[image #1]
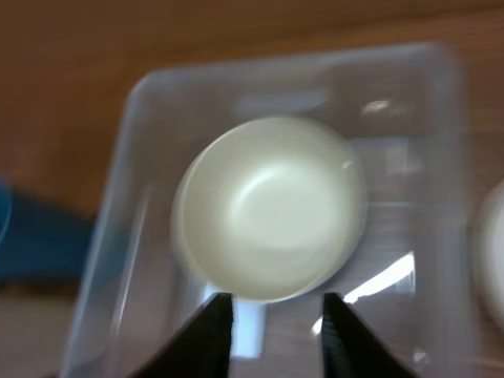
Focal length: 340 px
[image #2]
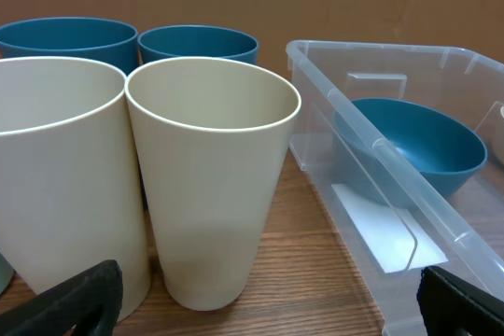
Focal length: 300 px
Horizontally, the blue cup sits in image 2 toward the left.
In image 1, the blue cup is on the left.
